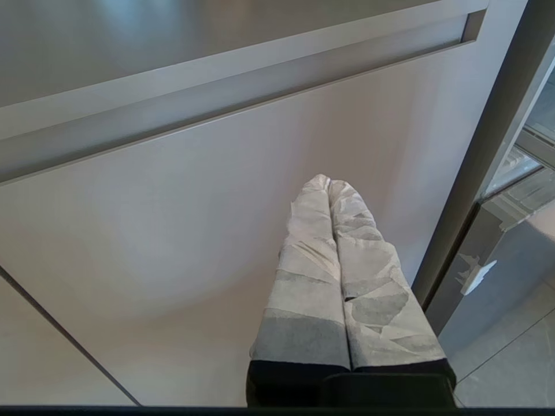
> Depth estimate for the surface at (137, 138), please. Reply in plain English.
I'd say 28.2 cm.
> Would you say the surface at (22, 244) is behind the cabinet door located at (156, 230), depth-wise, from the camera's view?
no
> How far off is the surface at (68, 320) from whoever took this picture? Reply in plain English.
Close to 35.7 cm.
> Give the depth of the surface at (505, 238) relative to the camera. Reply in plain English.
Estimated at 59.7 cm.
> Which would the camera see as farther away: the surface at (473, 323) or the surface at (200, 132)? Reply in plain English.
The surface at (473, 323) is further away.
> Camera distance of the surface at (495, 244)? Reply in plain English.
59.8 cm.
